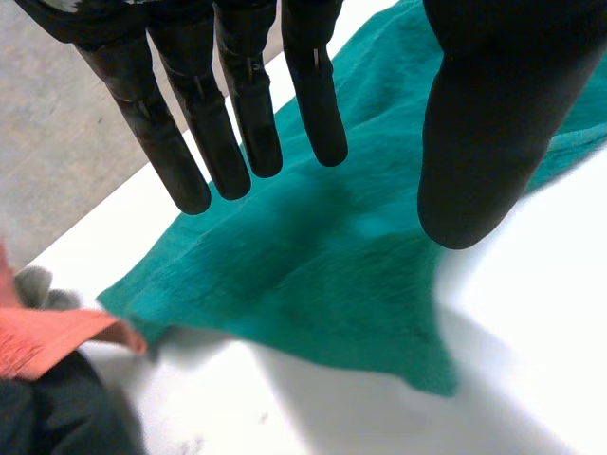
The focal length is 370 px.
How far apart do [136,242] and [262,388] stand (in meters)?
0.295

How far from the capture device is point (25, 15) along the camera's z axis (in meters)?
0.530

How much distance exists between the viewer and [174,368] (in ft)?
0.774

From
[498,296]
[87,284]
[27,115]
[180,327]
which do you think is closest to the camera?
[498,296]

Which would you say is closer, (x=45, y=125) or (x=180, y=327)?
(x=180, y=327)

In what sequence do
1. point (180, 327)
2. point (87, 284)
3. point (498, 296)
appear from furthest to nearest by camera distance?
point (87, 284) > point (180, 327) > point (498, 296)

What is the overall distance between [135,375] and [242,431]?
98 millimetres

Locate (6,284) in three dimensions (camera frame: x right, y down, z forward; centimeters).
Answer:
(-21.3, 3.9, 26.4)

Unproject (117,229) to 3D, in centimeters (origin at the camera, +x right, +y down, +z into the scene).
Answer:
(-25.1, -0.1, 49.6)

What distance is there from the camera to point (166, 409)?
21.7cm

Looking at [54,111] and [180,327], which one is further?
[54,111]

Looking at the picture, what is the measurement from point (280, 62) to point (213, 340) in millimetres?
578

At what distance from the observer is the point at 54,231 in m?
0.633

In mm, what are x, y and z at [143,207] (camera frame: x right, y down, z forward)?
(-219, -32, 506)

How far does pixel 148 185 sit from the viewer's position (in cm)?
56.7

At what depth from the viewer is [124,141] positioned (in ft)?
2.117

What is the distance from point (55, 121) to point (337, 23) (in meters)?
0.493

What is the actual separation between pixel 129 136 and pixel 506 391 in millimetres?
667

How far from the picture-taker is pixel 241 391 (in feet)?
0.673

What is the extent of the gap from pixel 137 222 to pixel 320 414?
0.380 meters

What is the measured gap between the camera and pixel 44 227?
2.048 feet

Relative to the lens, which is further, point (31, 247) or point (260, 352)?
point (31, 247)

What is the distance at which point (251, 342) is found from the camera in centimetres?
22.3
